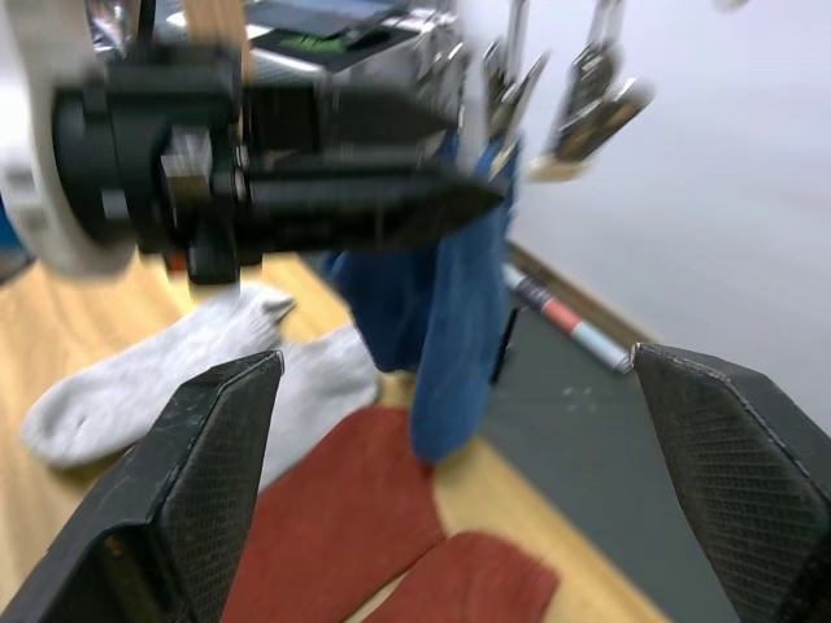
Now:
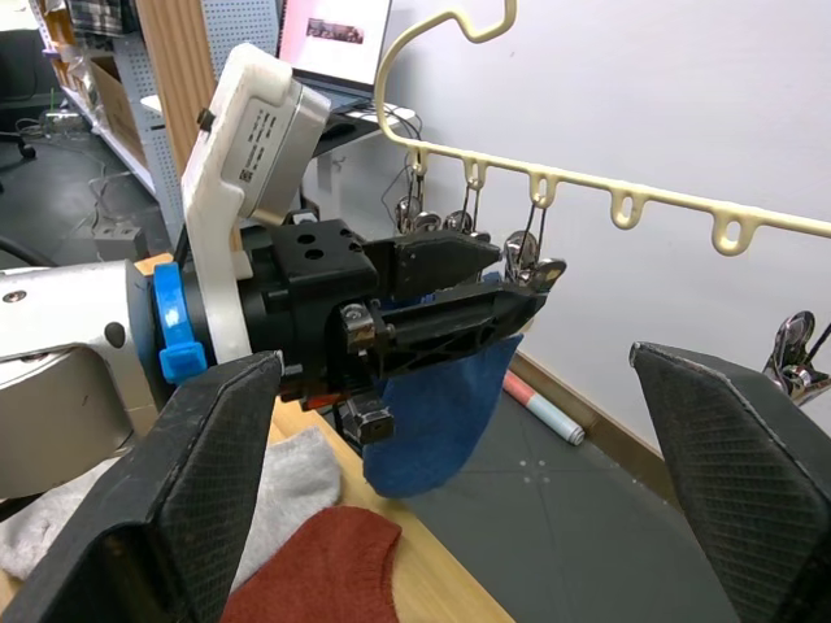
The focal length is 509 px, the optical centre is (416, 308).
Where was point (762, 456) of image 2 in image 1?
on the gripper
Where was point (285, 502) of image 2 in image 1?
[319, 402]
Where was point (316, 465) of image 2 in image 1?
[351, 364]
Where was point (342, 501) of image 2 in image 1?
[379, 402]
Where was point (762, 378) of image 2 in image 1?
on the gripper
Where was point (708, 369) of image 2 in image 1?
on the gripper
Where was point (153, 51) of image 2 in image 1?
out of view
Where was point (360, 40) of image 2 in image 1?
out of view
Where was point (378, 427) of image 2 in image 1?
moved
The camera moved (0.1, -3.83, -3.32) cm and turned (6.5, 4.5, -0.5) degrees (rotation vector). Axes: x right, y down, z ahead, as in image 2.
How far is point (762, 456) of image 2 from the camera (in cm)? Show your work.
Match in image 1: it moves with the camera, so can't triangulate
Depth by eye ≈ 6.8 cm
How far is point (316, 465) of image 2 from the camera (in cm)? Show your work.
Match in image 1: (351, 364)
Lens distortion: small
Without the rotation = (351, 364) rotated by (-6.5, -4.5, 0.5) degrees = (307, 424)
Parallax in y = 424 − 465 = -41 px
Pixels from centre = 424 − 308 = 116 px
Depth = (focal length × move down − pixels from centre × move ahead) ÷ parallax = (509 × (-3.83) − 116 × (-3.32)) ÷ (-41) = (-1949.47 − (-385.12)) ÷ (-41) = -1564.35 ÷ (-41) = 38.2 cm
